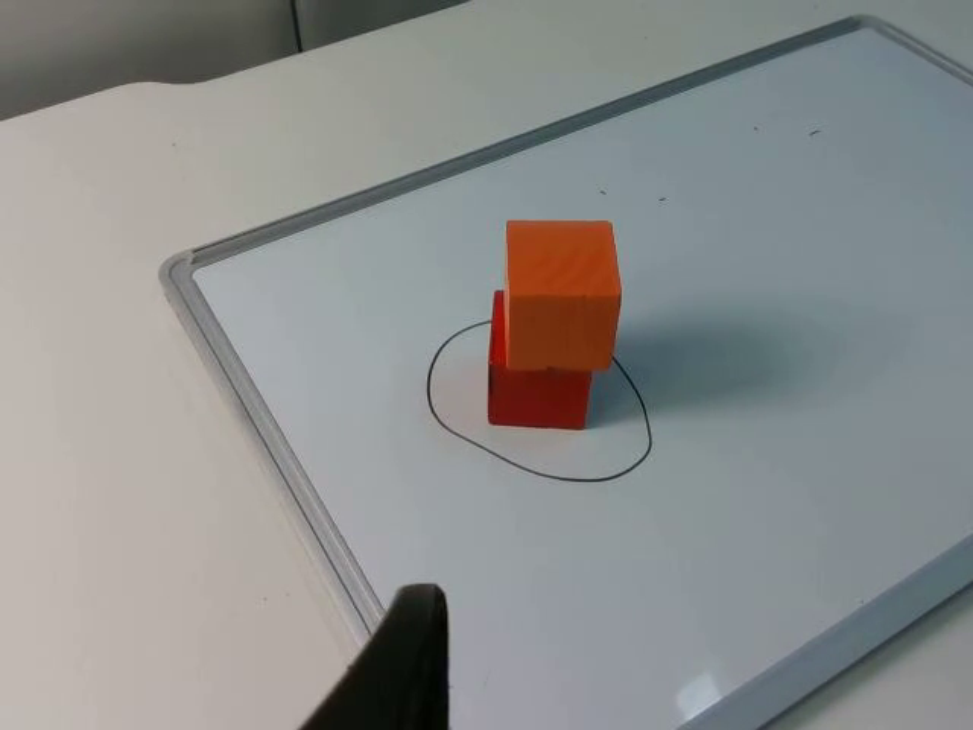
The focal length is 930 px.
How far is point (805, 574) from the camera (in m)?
0.423
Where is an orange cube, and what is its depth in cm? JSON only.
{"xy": [563, 303], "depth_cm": 40.1}
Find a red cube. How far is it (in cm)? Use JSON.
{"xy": [535, 399], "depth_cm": 46.1}
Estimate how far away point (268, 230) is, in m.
0.583
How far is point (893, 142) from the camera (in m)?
0.645
